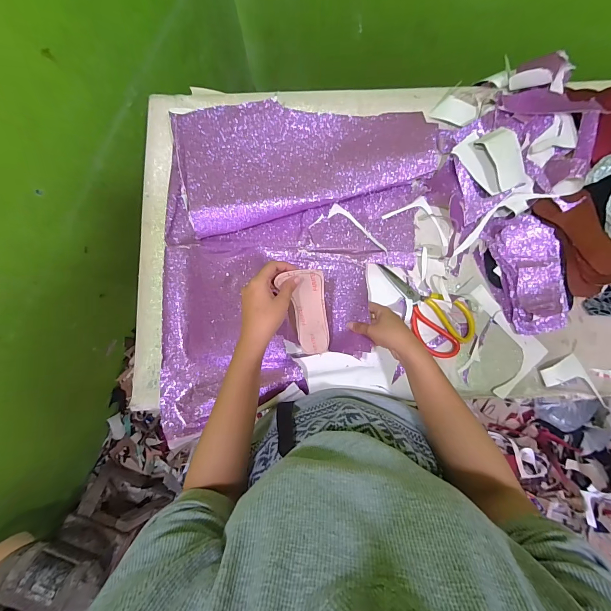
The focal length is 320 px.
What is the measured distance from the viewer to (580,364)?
54.7 centimetres

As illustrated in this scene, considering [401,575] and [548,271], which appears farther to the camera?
[548,271]

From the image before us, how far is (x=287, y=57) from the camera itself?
3.720 feet

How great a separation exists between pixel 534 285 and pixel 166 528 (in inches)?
24.73

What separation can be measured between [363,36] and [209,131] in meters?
0.813

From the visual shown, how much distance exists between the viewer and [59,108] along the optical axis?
633 mm

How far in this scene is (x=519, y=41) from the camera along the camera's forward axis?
939 millimetres

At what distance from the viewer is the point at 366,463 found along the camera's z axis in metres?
0.310

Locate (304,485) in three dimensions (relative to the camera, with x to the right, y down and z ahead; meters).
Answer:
(-0.001, 0.151, 0.265)

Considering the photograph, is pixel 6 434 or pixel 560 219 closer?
pixel 560 219

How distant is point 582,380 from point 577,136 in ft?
1.395

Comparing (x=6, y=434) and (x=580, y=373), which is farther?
(x=6, y=434)

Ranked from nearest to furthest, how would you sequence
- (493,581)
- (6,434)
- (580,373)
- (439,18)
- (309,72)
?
(493,581) → (580,373) → (6,434) → (439,18) → (309,72)

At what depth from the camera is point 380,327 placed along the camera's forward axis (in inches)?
19.29

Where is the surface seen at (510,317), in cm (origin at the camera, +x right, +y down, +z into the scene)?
(36.4, 2.1, 56.2)

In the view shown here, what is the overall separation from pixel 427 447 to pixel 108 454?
1.318 m

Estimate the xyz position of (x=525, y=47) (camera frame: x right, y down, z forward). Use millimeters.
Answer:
(658, -771, 944)

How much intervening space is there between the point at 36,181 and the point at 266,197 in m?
0.484

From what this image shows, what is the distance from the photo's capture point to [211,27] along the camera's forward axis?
3.269 feet

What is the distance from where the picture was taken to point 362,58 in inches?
42.61

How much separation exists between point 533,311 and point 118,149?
100.3 centimetres

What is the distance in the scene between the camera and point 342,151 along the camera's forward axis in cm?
58.5

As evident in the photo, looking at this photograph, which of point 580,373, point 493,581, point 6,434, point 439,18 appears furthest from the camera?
point 439,18
